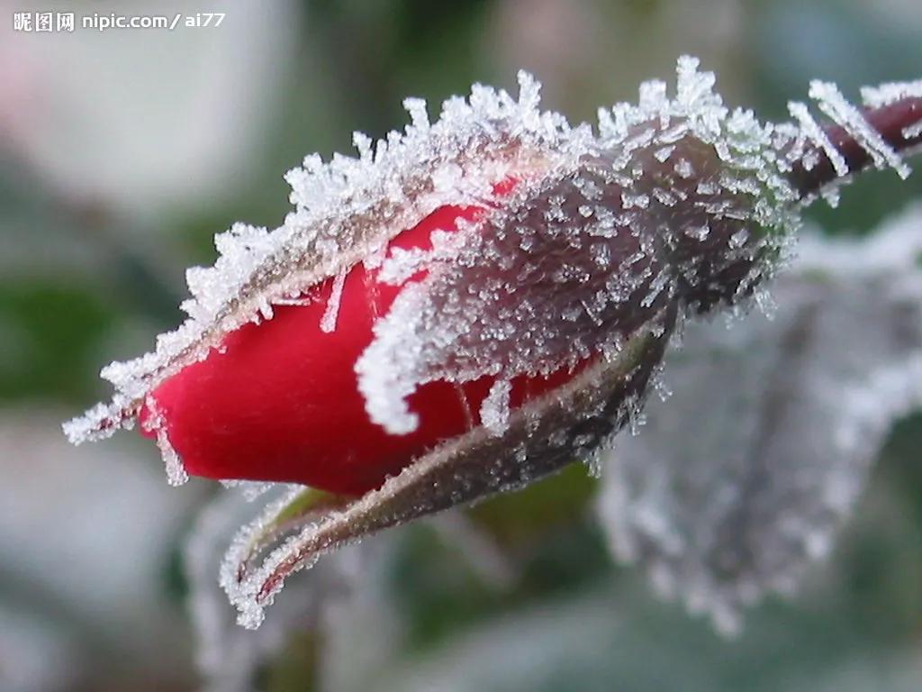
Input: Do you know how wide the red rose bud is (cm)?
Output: 1.7
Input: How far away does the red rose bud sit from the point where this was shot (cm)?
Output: 8.0
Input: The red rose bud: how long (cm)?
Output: 4.2
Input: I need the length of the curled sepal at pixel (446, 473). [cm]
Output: 2.4
